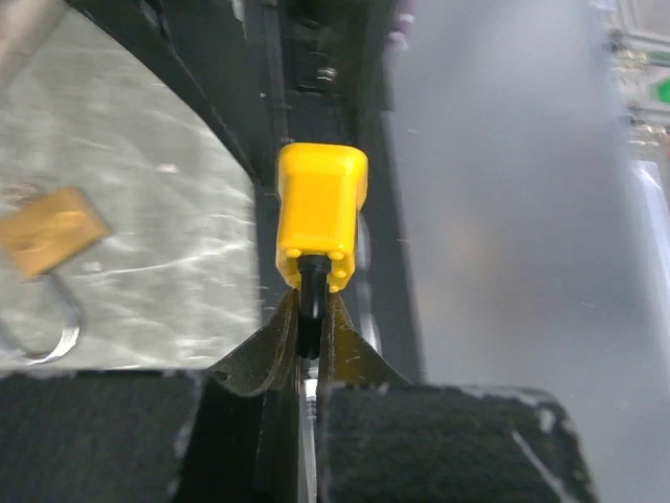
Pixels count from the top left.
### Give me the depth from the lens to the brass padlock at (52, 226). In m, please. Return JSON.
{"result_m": 0.319}

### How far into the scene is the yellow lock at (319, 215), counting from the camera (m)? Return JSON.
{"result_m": 0.120}

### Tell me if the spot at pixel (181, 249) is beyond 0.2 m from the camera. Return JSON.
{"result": true}

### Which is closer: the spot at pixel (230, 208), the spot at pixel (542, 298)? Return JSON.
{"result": "spot at pixel (230, 208)"}

